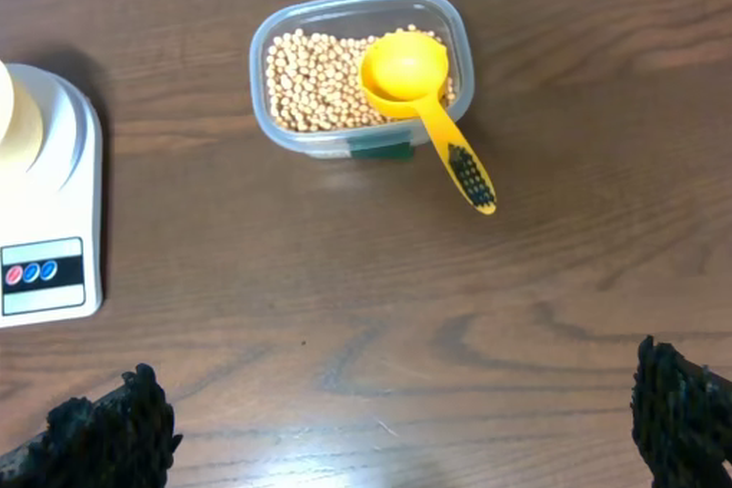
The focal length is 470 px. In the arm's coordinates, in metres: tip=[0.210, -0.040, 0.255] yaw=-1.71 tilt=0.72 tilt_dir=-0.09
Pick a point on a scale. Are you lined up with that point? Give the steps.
Scale: pixel (15, 236)
Going straight down, the gripper lands at: (400, 382)
Gap right in the picture: about -0.306 m
Gap up in the picture: about 0.107 m
Picture right, in the arm's axes = (cos(yaw), sin(yaw)) = (cos(-1.71), sin(-1.71)) = (-0.139, -0.990)
Picture up, in the arm's axes = (-sin(yaw), cos(yaw)) = (0.990, -0.139)
Move = gap right * picture right + gap up * picture up = -0.306 * (-0.139, -0.990) + 0.107 * (0.990, -0.139) = (0.148, 0.288) m
Target = tip + move = (0.210, -0.040) + (0.148, 0.288) = (0.358, 0.248) m
Length of the move = sqrt(0.148^2 + 0.288^2) = 0.324 m
Lined up (within 0.02 m)? 0.324 >= 0.02, so no
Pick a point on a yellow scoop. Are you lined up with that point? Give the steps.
Yellow scoop: pixel (405, 63)
Going straight down, the gripper lands at: (400, 382)
Gap right in the picture: about 0.004 m
Gap up in the picture: about 0.224 m
Picture right, in the arm's axes = (cos(yaw), sin(yaw)) = (cos(-1.71), sin(-1.71)) = (-0.139, -0.990)
Picture up, in the arm's axes = (-sin(yaw), cos(yaw)) = (0.990, -0.139)
Move = gap right * picture right + gap up * picture up = 0.004 * (-0.139, -0.990) + 0.224 * (0.990, -0.139) = (0.221, -0.035) m
Target = tip + move = (0.210, -0.040) + (0.221, -0.035) = (0.431, -0.075) m
Length of the move = sqrt(0.221^2 + (-0.035)^2) = 0.224 m
Lined up (within 0.02 m)? 0.224 >= 0.02, so no
